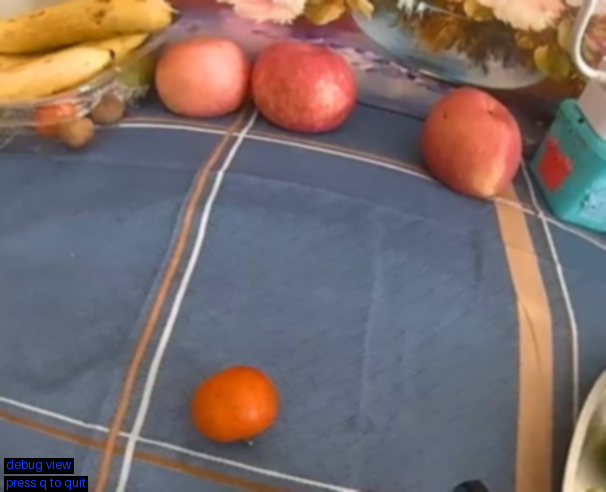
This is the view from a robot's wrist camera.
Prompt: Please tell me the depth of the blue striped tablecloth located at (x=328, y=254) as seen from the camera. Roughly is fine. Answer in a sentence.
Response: The range from the camera to the blue striped tablecloth located at (x=328, y=254) is 25 cm.

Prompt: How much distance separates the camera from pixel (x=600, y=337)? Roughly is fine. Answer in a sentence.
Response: The camera is separated from pixel (x=600, y=337) by 24 cm.

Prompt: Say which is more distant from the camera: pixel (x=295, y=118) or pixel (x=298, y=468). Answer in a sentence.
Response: Of pixel (x=295, y=118) and pixel (x=298, y=468), the one with the larger depth is pixel (x=295, y=118).

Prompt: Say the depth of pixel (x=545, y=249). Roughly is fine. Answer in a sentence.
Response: From the viewpoint of this photo, pixel (x=545, y=249) is 28 cm away.

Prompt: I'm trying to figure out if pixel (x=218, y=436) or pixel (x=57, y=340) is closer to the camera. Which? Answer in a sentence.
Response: Weighing pixel (x=218, y=436) against pixel (x=57, y=340) for camera distance, the nearer is pixel (x=218, y=436).

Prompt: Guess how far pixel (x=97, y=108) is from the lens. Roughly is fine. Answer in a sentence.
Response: The photo places pixel (x=97, y=108) at a depth of 30 cm.

